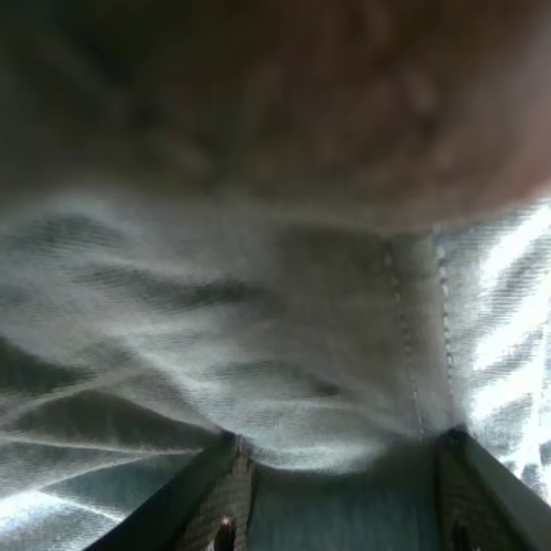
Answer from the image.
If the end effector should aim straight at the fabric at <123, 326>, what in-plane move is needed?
left: 0.030 metres; up: 0.035 metres

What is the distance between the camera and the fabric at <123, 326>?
0.070 metres

